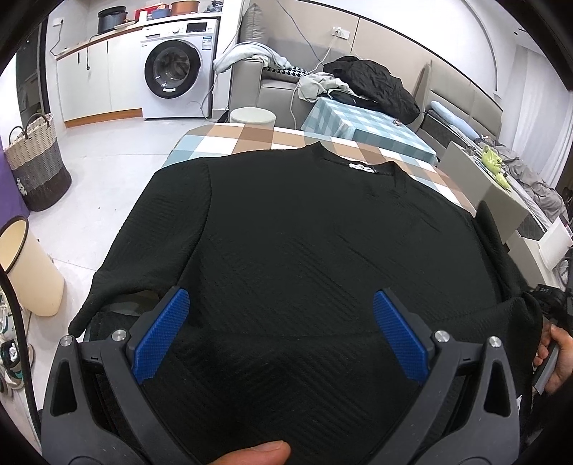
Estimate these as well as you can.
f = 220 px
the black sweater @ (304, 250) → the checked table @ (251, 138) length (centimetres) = 32.9
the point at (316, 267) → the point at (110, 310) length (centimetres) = 23.4
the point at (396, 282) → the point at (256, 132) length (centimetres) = 45.3
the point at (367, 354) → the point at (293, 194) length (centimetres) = 25.1
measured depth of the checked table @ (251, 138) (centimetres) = 48.2
